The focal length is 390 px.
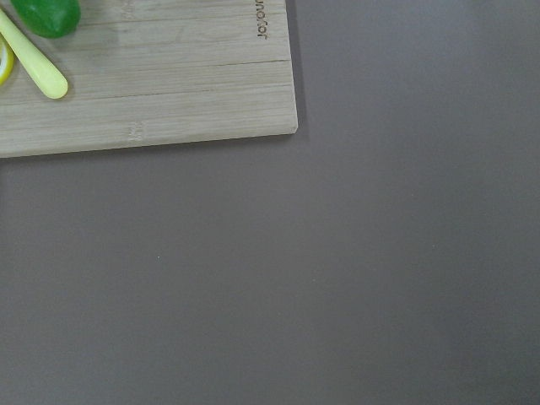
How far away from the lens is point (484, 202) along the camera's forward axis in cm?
37.9

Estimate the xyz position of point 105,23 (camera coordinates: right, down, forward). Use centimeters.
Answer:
(-14.6, -16.1, 34.6)

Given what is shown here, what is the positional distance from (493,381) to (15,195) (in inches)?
18.58

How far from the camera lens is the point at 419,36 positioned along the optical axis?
15.06 inches

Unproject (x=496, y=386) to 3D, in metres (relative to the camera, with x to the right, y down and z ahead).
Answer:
(0.214, 0.172, 0.370)

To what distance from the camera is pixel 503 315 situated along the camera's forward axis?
37.4cm

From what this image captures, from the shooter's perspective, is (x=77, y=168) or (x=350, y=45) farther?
(x=350, y=45)

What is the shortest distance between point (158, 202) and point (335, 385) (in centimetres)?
23.2

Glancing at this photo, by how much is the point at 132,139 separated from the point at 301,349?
0.242 m

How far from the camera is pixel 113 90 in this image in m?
0.344

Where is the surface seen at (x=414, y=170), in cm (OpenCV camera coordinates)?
(13.8, -3.3, 37.5)

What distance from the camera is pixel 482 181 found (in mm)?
380

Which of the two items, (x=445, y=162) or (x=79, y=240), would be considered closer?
(x=79, y=240)

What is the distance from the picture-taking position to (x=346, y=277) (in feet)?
1.197

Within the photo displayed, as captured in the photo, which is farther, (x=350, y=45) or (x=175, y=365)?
(x=350, y=45)

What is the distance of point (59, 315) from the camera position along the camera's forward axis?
0.345 meters

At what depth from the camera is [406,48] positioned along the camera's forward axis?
38.1cm

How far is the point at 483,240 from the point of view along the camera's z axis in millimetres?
377

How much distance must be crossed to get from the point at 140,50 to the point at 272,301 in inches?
10.01

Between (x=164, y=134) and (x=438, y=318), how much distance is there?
30.3 centimetres

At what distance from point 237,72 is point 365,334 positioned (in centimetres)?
26.7
